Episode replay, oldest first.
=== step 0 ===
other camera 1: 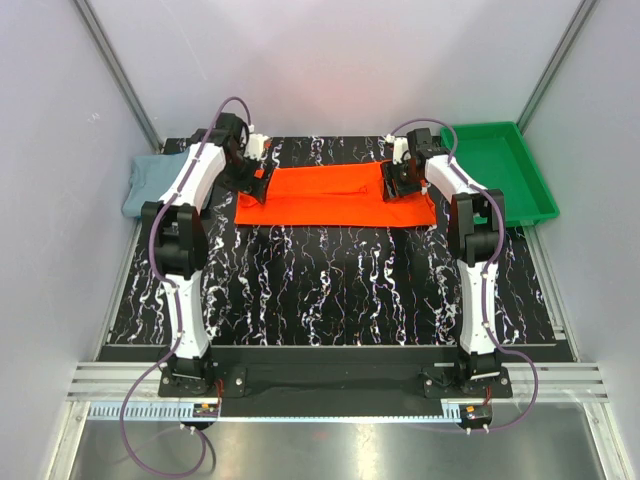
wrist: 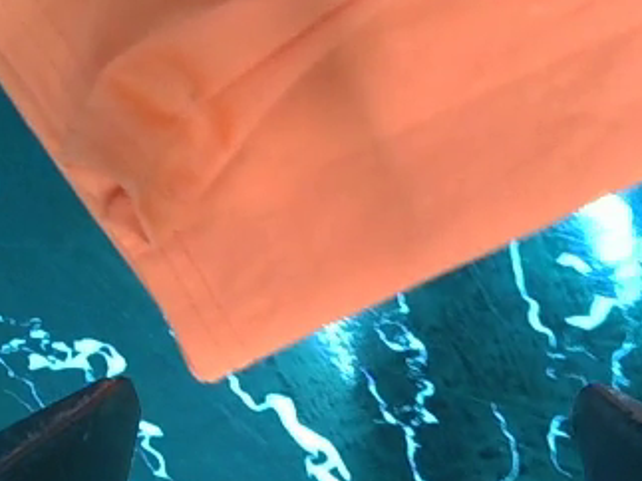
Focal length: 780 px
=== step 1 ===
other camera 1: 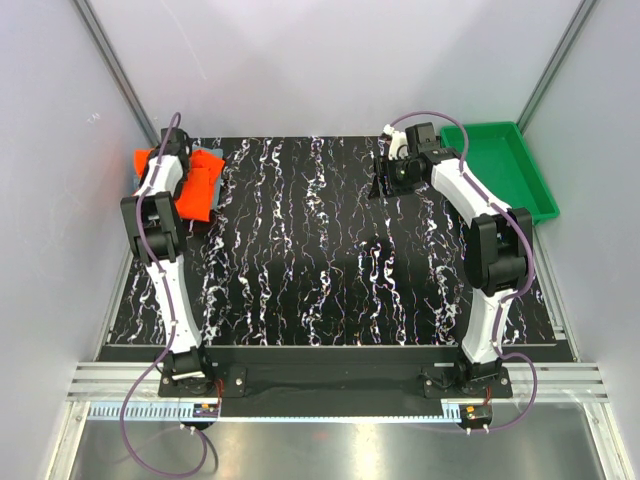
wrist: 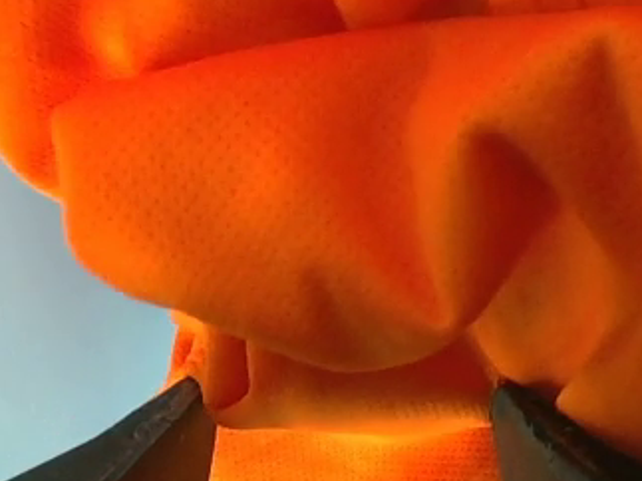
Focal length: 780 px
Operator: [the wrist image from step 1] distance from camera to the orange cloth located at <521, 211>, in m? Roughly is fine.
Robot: roughly 0.10 metres
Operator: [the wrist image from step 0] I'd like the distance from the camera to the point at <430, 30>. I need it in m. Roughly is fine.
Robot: roughly 0.22 metres
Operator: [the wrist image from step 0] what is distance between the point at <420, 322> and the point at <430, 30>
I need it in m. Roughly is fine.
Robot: roughly 0.09 metres
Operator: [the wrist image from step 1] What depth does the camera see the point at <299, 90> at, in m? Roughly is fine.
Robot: roughly 0.11 metres
